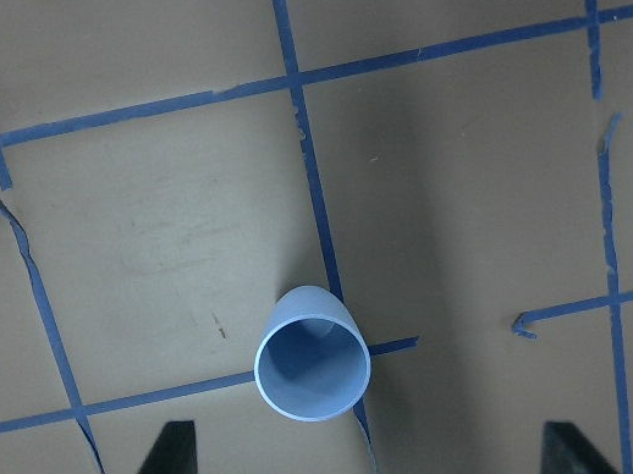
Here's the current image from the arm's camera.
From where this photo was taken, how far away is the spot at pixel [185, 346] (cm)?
48.6 cm.
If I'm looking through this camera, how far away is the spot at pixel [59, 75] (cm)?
43.0 cm.
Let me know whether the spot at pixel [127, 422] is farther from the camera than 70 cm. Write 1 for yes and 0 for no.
0
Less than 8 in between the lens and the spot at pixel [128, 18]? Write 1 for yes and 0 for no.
0
